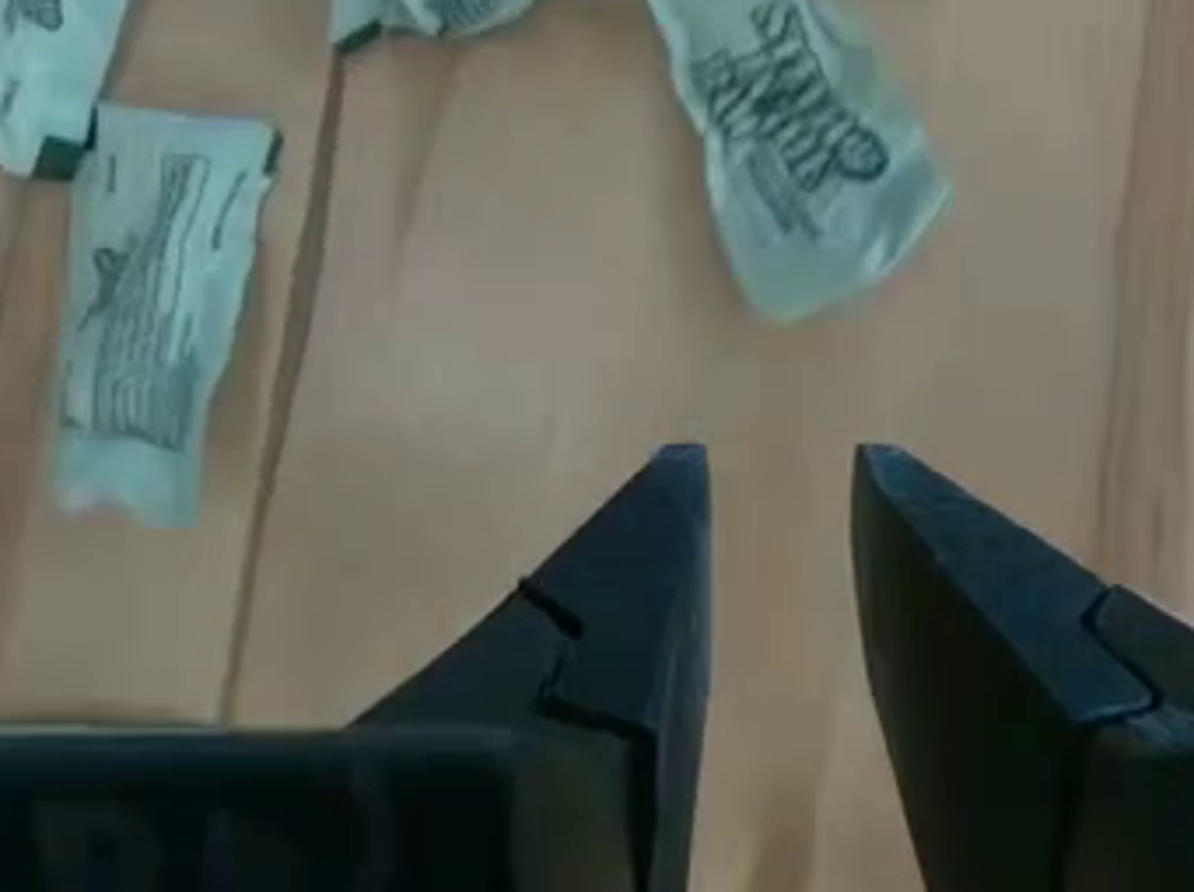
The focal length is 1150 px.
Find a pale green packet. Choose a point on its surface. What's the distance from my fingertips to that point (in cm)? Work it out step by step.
Where the fingertips would meet: at (805, 509), depth ≈ 10.9 cm
Pale green packet: at (831, 194), depth ≈ 16.0 cm
Ahead = object depth - fingertip depth = 16.0 - 10.9 = 5.1 cm
Right of the fingertips ≈ 0.9 cm
Down from the fingertips ≈ -3.5 cm
Distance = √(ahead² + right² + down²) = √(5.1² + 0.9² + (-3.5)²) = 6.3 cm
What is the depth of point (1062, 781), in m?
0.064
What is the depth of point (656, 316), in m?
0.166
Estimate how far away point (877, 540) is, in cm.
9.8
